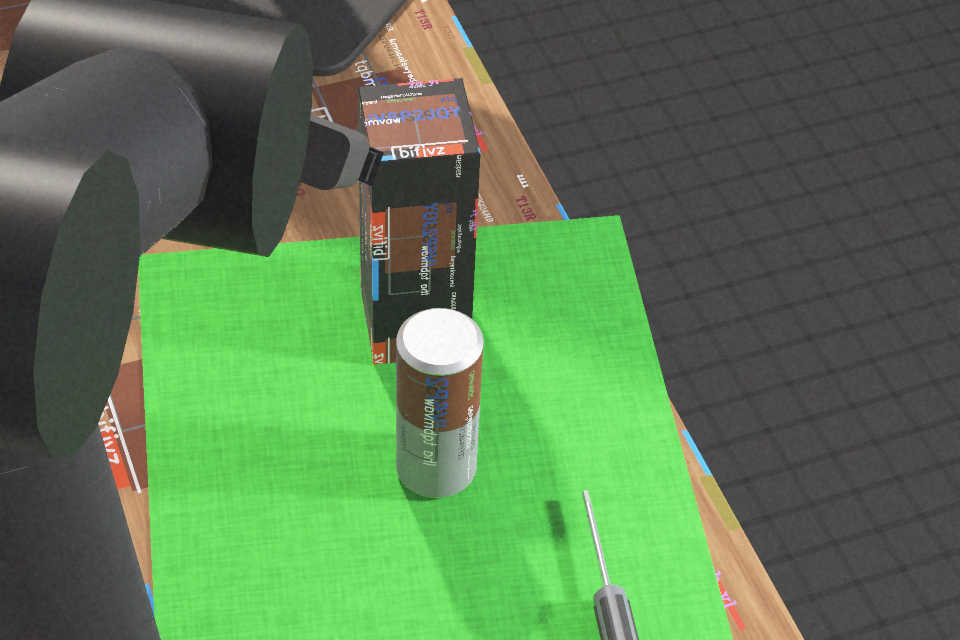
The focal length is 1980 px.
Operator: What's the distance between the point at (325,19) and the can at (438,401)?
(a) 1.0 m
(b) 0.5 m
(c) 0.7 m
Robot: b
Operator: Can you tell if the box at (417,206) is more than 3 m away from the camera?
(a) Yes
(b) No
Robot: b
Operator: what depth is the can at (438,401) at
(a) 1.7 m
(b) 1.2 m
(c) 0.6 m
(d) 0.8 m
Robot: b
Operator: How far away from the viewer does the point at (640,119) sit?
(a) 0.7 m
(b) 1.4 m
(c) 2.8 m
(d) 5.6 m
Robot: c
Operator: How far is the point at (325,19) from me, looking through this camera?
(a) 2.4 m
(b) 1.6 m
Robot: b
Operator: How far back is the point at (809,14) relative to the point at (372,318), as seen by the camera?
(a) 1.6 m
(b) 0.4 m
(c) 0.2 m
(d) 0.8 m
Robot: a
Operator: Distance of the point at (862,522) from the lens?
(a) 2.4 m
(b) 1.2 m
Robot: a
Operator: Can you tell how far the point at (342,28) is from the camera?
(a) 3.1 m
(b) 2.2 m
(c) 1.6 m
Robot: c
